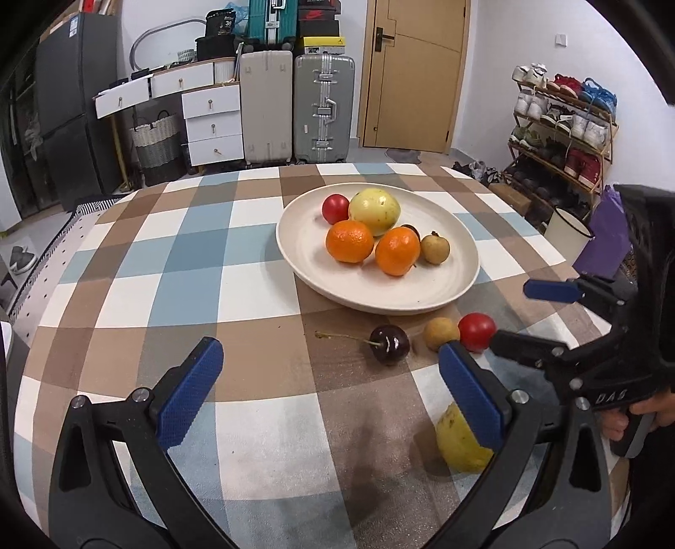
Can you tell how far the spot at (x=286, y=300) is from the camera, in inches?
Around 9.2 inches.
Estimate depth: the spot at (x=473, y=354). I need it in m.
Around 0.186 meters.
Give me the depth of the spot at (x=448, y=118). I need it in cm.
Around 212.6 centimeters.
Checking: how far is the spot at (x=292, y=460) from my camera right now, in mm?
Around 130 millimeters.
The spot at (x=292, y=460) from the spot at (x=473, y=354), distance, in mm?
Around 162 millimeters.
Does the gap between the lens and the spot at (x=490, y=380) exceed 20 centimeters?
No.
